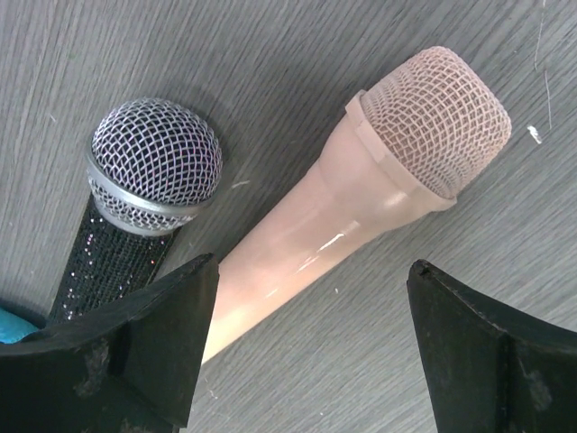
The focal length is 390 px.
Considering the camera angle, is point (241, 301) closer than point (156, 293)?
No

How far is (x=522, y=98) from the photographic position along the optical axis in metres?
0.135

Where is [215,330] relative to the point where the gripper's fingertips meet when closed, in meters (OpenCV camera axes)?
(-0.041, 0.030, 0.025)

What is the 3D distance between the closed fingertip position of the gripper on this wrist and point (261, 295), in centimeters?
2.5

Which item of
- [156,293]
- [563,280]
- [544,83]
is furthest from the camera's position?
[563,280]

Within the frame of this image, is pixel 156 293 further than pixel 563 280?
No

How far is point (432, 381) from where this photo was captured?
0.382ft

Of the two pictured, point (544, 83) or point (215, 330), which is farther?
point (215, 330)

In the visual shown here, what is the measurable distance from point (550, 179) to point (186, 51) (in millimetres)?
155

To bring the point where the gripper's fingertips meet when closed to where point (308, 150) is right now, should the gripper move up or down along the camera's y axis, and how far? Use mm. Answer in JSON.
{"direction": "up", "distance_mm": 48}

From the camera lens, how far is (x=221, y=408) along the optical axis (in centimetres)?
25.6

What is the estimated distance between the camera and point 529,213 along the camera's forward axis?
150 mm

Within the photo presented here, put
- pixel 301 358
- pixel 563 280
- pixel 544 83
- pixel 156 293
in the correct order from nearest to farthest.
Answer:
pixel 156 293, pixel 544 83, pixel 563 280, pixel 301 358

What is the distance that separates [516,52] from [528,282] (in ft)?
0.315

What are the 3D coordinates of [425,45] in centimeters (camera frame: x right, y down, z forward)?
(5.0, -6.2, 13.8)

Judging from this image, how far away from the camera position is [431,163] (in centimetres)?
11.0

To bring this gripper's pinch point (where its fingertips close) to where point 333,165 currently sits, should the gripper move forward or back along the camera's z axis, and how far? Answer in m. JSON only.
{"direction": "back", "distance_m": 0.022}

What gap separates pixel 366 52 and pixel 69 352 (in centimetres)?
13.2

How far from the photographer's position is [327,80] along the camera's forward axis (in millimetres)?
153

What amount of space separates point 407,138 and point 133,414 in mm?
98

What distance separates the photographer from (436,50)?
0.112 m

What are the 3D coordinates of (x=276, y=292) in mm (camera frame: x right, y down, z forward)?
(-4, 31, 158)

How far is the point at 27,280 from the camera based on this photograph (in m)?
0.255

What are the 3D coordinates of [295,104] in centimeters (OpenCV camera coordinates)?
(0.3, -4.6, 16.0)

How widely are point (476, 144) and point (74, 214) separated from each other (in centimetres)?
20.4

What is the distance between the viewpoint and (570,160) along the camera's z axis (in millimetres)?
138

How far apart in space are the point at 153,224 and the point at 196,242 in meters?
0.055
